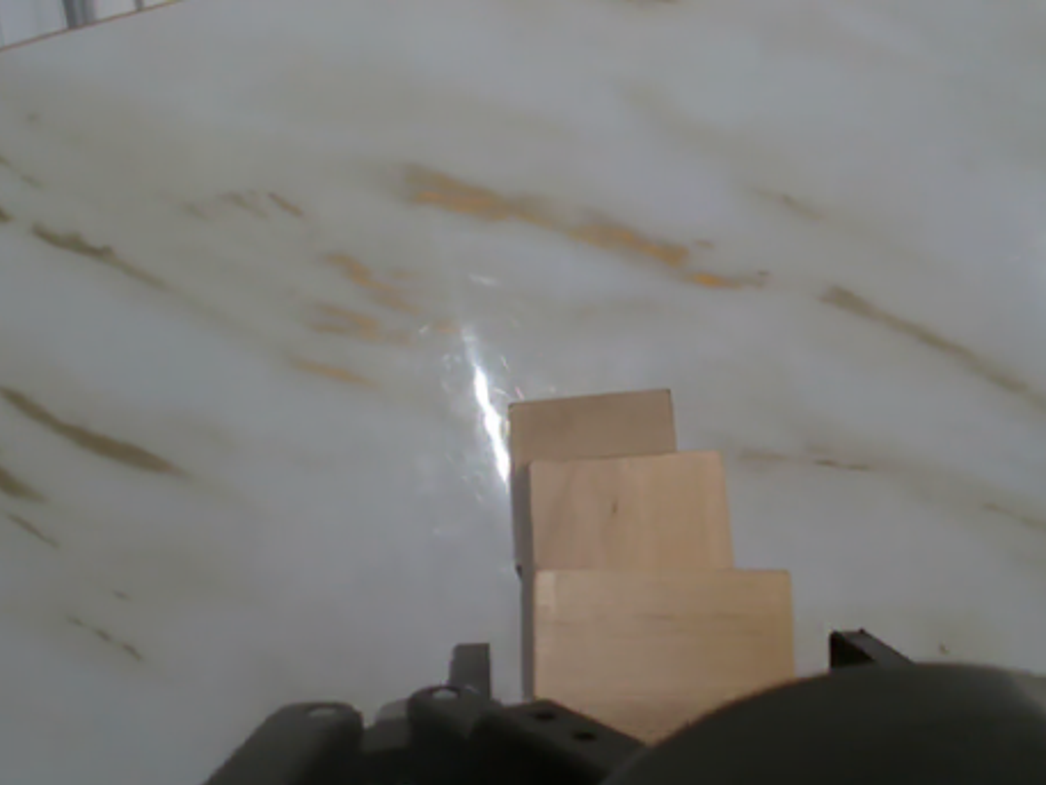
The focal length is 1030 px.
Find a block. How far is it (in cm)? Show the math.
Pixel: (630, 513)
Edges: (533, 520), (727, 509)
Apparent size = sqrt((727 - 533)^2 + (520 - 509)^2) = 194 px
True size ≈ 4.7 cm
Distance = focal length * true size / apparent size = 1030 * 4.7 / 194 = 25.0 cm
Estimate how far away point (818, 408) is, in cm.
35.0
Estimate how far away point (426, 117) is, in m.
0.370
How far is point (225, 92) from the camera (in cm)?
37.4
